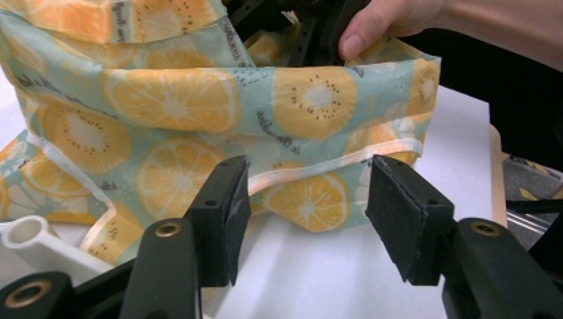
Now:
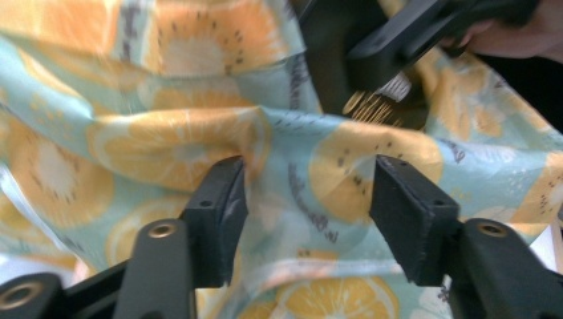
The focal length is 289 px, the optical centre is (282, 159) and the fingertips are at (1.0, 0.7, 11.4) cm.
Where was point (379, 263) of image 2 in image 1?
[330, 163]
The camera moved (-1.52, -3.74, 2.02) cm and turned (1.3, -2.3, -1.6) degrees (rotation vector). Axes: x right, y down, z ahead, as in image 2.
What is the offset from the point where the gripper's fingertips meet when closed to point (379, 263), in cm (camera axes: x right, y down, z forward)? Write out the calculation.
Same point in image 1: (330, 163)
Lens distortion: small
Without the rotation = (330, 163) rotated by (-1.3, 2.3, 1.6) degrees = (342, 171)
Disparity in y = 171 - 263 = -92 px
Pixels from centre = 171 - 159 = 12 px
Depth = (focal length * move down - pixels from centre * move ahead) / disparity = (289 * (-3.74) - 12 * 2.02) / (-92) = (-1080.86 - 24.24) / (-92) = -1105.1 / (-92) = 12.0 cm
Right of the camera = (x - centre x) * depth / focal length = (379 - 282) * 12.0 / 289 = 4.0 cm
Down from the camera = (y - centre y) * depth / focal length = (263 - 159) * 12.0 / 289 = 4.3 cm
Offset = (right, down, depth) - fingertips = (4.0, 4.3, 12.0) - (1.0, 0.7, 11.4) = (3.0, 3.6, 0.6) cm
Would closing now pinch that exact spot? no
